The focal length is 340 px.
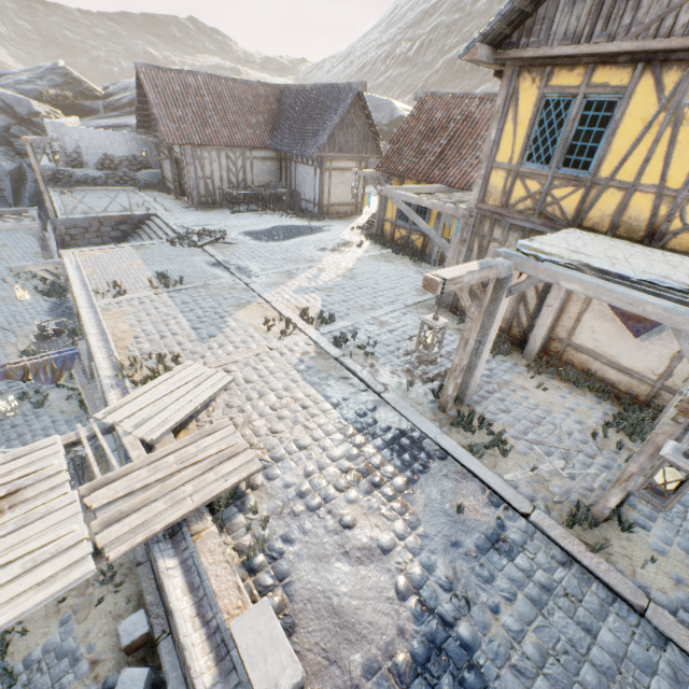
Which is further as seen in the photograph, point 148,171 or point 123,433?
point 148,171

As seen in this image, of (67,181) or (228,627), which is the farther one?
(67,181)

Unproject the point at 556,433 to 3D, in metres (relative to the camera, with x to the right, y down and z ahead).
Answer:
(3.96, 1.66, 6.45)

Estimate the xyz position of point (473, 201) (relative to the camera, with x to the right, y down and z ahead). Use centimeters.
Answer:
(330, -366, 884)

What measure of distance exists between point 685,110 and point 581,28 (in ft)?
7.46

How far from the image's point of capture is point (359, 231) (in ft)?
56.2

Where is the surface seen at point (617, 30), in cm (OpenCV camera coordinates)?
(456, -525, 576)

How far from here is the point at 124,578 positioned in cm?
673

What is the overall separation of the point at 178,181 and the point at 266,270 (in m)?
11.8

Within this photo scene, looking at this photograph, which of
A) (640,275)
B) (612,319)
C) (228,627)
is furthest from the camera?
(612,319)

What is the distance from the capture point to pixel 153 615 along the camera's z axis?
235 inches

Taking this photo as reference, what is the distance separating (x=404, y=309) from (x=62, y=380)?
8704mm

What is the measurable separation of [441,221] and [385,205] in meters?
3.24

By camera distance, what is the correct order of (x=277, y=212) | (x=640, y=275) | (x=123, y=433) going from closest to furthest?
(x=640, y=275), (x=123, y=433), (x=277, y=212)

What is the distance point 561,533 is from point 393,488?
2332 mm

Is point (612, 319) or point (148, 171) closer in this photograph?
point (612, 319)

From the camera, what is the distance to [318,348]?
8.16 meters

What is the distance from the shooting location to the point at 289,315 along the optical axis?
9.23 meters

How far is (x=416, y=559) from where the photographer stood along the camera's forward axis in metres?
4.35

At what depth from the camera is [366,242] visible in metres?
15.7

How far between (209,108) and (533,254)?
63.8 feet

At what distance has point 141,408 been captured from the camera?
5785 millimetres

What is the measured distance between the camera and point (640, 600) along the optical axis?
412cm
